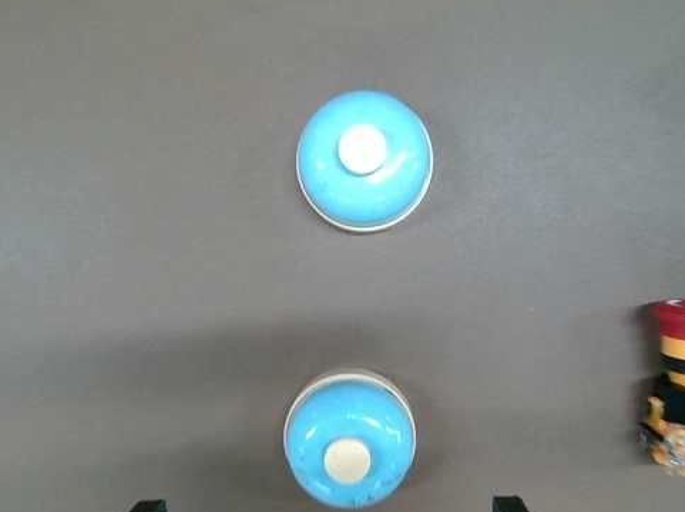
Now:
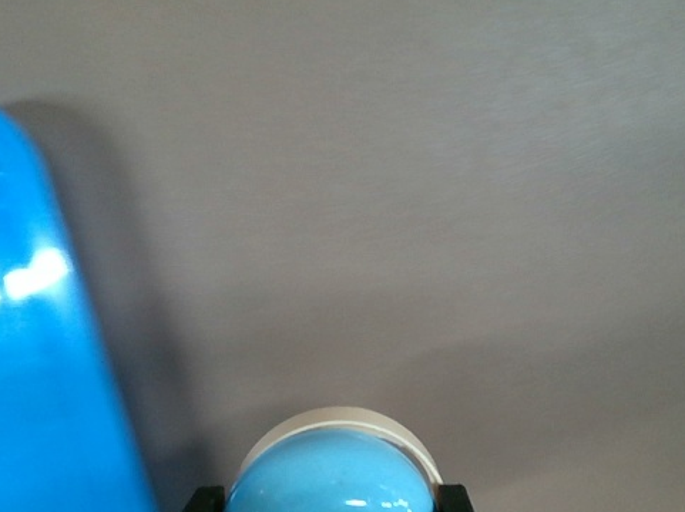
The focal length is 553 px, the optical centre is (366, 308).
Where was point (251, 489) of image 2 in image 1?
moved
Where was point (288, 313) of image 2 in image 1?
out of view
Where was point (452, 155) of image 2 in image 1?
[55, 253]
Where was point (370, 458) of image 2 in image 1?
moved
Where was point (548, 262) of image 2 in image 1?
[117, 350]
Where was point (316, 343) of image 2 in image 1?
out of view
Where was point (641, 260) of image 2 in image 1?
[188, 365]
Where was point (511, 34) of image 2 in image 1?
[112, 173]
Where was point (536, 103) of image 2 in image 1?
[123, 227]
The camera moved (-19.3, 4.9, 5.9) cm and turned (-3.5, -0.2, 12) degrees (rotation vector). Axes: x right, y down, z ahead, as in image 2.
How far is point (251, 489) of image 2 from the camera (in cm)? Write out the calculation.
Match in image 1: it moved, so can't triangulate
Estimated depth ≈ 13.2 cm
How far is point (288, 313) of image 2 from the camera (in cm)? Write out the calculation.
Match in image 1: out of view, so can't triangulate
Estimated depth ≈ 22.6 cm
